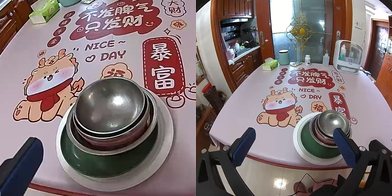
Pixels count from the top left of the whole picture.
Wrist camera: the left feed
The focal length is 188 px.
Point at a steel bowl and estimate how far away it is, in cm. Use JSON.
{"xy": [112, 106], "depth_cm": 29.2}
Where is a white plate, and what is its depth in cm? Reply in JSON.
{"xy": [164, 124], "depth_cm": 32.6}
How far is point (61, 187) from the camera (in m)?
0.309
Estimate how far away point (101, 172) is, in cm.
25.7
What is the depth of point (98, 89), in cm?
31.0
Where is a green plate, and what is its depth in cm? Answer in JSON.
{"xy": [90, 156], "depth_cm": 26.7}
